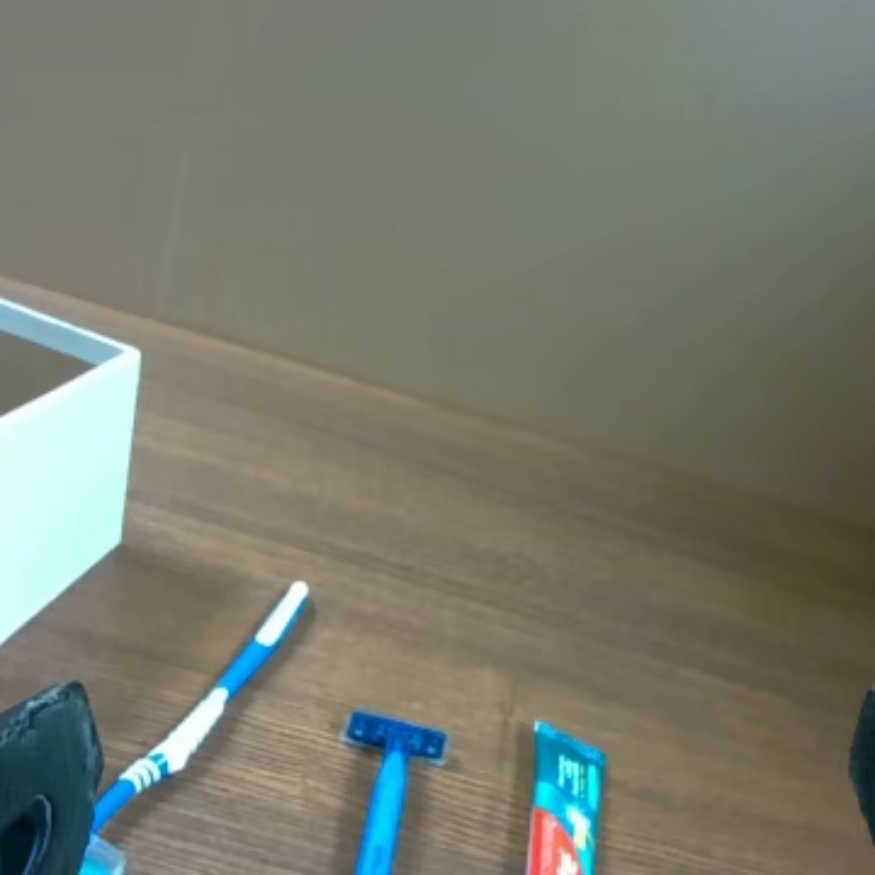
The forward offset of the toothbrush at <171, 754> from the gripper's fingertips along the gripper's axis is thirteen centimetres.
The lateral move that lines the hand up with the toothpaste at <569, 764> is three centimetres right.
The lateral correction needed for the toothbrush at <171, 754> is to the left.
Aligning the fingers with the toothbrush at <171, 754>, as seen in the wrist camera, takes a vertical move of fourteen centimetres down.
In the camera picture, the jaws need to travel toward the toothpaste at <569, 764> by going down.
